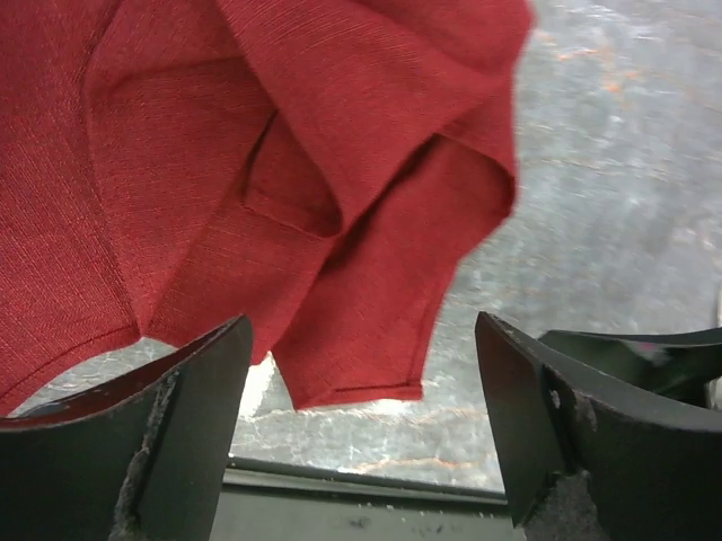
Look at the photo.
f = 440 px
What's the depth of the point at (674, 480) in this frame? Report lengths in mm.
53 mm.
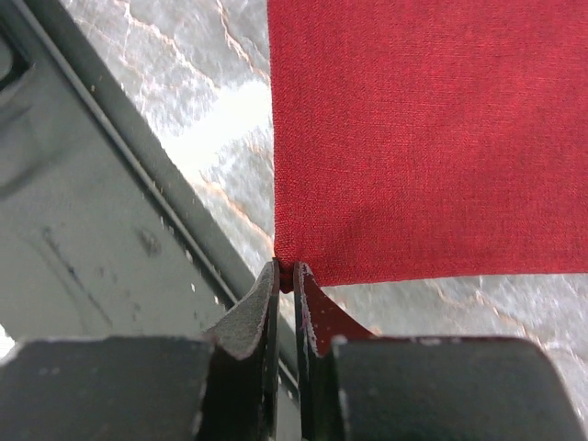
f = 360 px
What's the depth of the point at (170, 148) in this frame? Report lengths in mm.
198 mm.
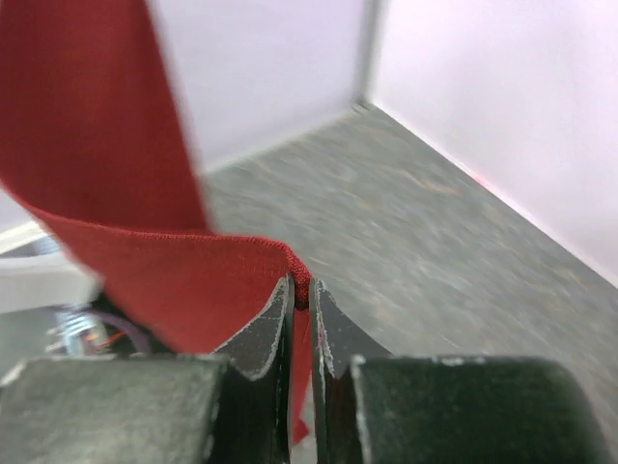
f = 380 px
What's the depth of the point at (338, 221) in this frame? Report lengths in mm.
756 mm.
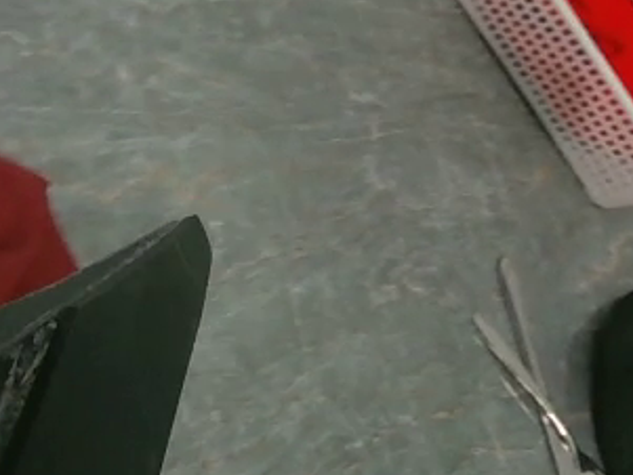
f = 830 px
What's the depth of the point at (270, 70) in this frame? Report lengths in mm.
564 mm.
